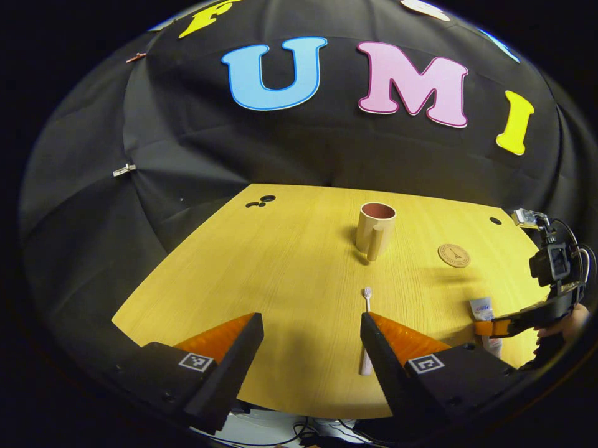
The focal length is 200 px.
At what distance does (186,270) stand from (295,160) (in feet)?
1.60

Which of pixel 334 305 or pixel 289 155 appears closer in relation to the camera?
pixel 334 305

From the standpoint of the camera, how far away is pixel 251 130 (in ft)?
1.84

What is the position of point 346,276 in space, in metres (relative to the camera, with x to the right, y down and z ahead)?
(0.084, 0.108, 0.343)

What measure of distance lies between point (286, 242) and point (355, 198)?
30.7 cm

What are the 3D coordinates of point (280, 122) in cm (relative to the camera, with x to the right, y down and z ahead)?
(-6.1, -34.8, 52.9)

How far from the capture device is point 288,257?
0.40m

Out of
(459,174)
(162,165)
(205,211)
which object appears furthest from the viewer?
(205,211)

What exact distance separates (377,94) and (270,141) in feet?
1.19

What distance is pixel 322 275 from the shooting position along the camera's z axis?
349 millimetres

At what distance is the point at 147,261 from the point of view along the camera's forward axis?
0.57 m

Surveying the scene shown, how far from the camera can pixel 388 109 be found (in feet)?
1.41

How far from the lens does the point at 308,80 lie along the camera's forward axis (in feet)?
1.35

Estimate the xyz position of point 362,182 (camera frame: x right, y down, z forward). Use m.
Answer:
(0.209, -0.159, 0.630)

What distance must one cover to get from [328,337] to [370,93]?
0.63 meters

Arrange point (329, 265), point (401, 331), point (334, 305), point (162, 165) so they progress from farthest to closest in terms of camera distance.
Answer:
point (162, 165)
point (329, 265)
point (334, 305)
point (401, 331)

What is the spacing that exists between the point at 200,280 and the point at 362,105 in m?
0.62

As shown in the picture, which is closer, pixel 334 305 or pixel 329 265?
pixel 334 305

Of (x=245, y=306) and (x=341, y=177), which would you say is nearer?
(x=245, y=306)

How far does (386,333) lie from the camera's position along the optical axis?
4.03 inches

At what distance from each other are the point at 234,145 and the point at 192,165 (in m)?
0.18

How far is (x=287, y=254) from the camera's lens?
1.327 ft

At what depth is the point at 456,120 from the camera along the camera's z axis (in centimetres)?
37.4
